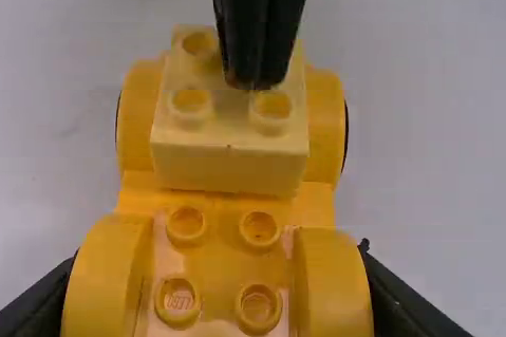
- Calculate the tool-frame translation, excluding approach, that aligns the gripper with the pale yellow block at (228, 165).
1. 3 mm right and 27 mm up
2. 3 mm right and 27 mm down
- 1. 3 mm right and 27 mm up
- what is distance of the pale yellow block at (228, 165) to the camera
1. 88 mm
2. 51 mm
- 1. 88 mm
